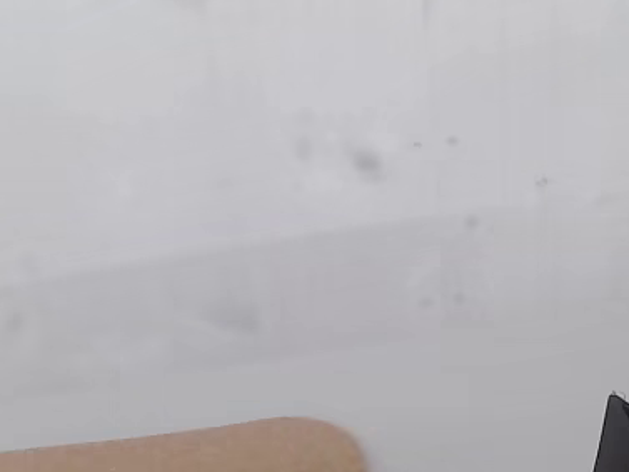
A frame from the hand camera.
> Please tell me the depth of point (139, 102) as seen from the camera. A rough figure will do. Answer in a sentence.
I'd estimate 70 centimeters.
> Looking at this photo, what's the depth of point (39, 7)? A rough figure will do. Answer in a sentence.
Point (39, 7) sits about 65 centimeters away.
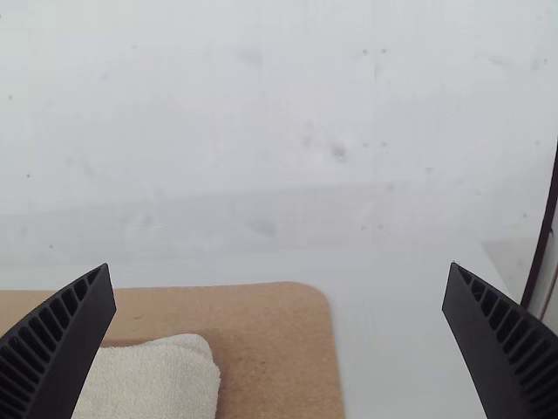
> Please tell me the depth of point (290, 54) as seen from the camera. A rough figure will do. Answer in a sentence.
I'd estimate 66 centimeters.
> Looking at this photo, what's the depth of point (352, 391)? A rough figure will do. Answer in a sentence.
Point (352, 391) sits about 34 centimeters away.
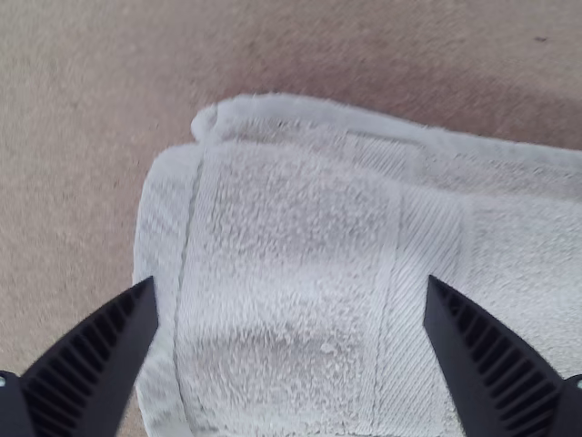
> Please tell me the depth of point (334, 122) as seen from the camera. A rough figure will do. Answer in a sentence.
I'd estimate 18 centimeters.
> Looking at this photo, what's the depth of point (373, 246)? A rough figure will do. Answer in a sentence.
Point (373, 246) sits about 18 centimeters away.
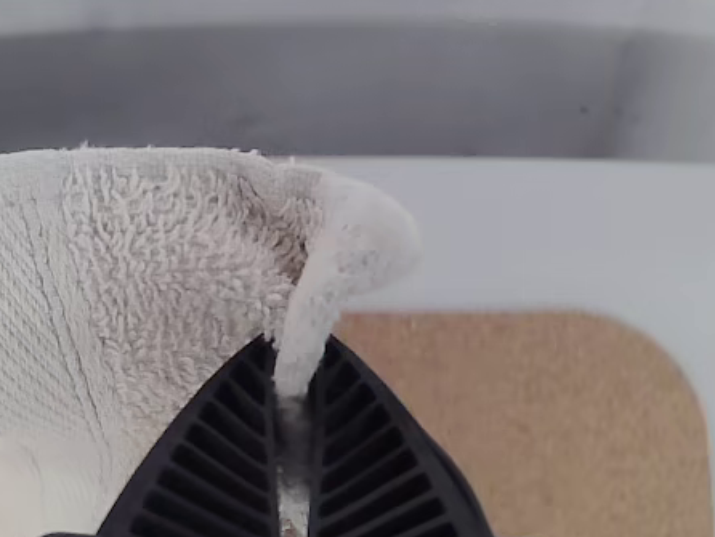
> Please tell me the depth of point (468, 374) as seen from the camera. A rough figure will do. Answer in a sentence.
I'd estimate 25 centimeters.
> Looking at this photo, what's the depth of point (659, 464)? A rough figure will do. Answer in a sentence.
Point (659, 464) sits about 23 centimeters away.
